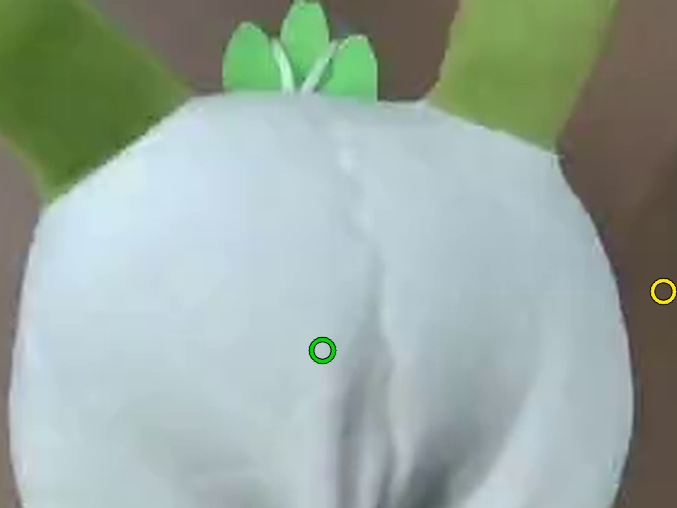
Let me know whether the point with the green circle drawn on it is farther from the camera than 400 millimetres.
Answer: No
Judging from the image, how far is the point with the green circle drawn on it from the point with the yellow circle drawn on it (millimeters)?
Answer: 180 millimetres
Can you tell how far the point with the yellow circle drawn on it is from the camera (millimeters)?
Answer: 292 millimetres
